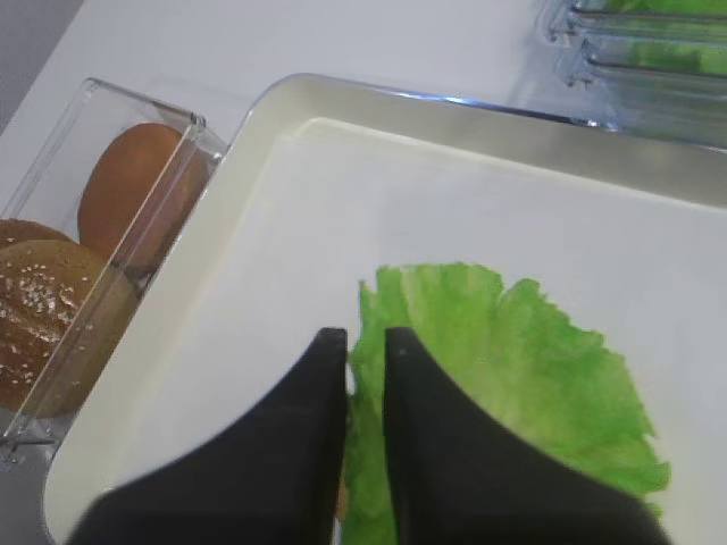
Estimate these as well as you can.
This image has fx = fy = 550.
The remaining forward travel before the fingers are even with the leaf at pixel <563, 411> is 26 millimetres.
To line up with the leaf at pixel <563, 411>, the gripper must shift right.
